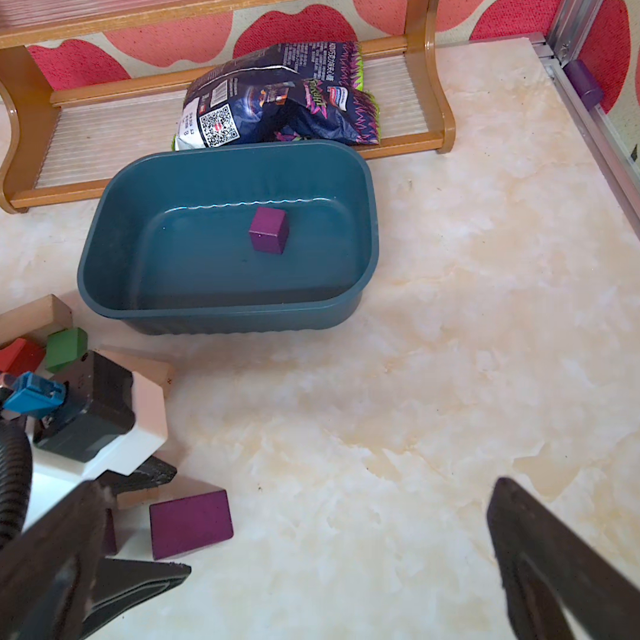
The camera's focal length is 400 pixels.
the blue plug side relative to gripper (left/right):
left
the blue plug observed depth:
18 cm
